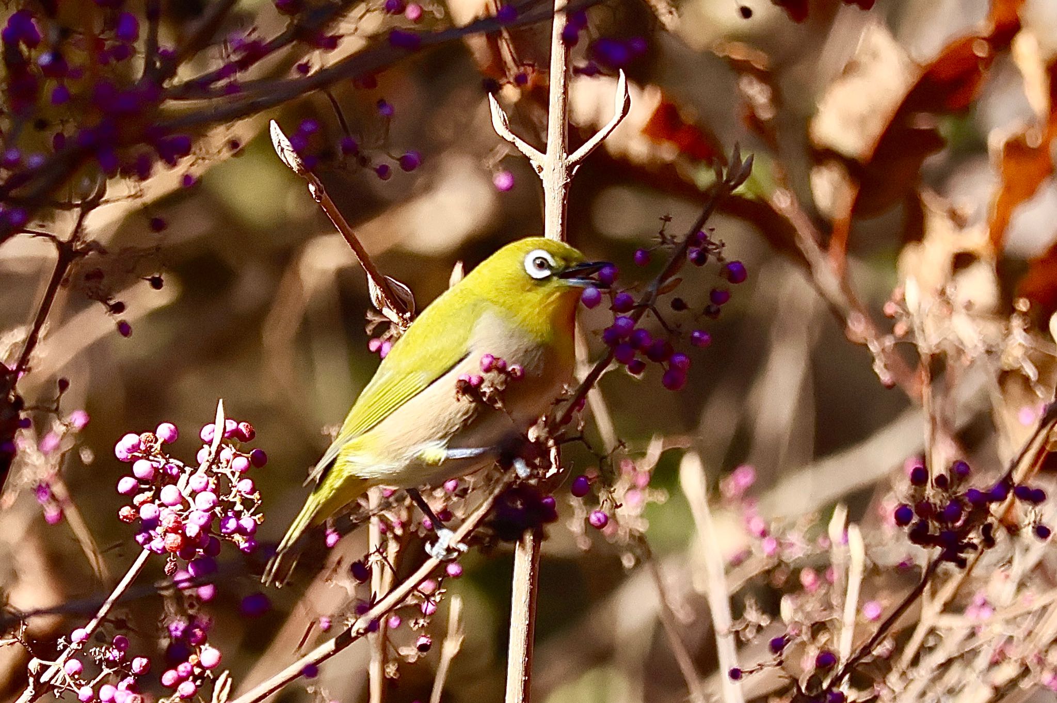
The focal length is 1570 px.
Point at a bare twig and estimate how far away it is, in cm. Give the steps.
Location: (373, 276)
Edge pixels: (272, 122), (409, 322)
Apparent size = sqrt((409 - 272)^2 + (322 - 122)^2) = 242 px
Physical size ≈ 5.6 cm
Distance from the camera = focal length * physical size / apparent size = 1570 * 5.6 / 242 = 36.3 cm
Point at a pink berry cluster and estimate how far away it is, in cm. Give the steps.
Location: (663, 344)
Edge pixels: (617, 361), (722, 244)
Apparent size = sqrt((722 - 617)^2 + (361 - 244)^2) = 157 px
Physical size ≈ 3.2 cm
Distance from the camera = focal length * physical size / apparent size = 1570 * 3.2 / 157 = 32.0 cm
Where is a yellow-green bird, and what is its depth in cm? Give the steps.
Location: (431, 371)
Edge pixels: (267, 580), (580, 254)
Apparent size = sqrt((580 - 267)^2 + (580 - 254)^2) = 452 px
Physical size ≈ 11.3 cm
Distance from the camera = focal length * physical size / apparent size = 1570 * 11.3 / 452 = 39.2 cm
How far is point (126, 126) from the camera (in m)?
0.267
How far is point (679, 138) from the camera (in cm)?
43.1
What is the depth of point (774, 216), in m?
0.442
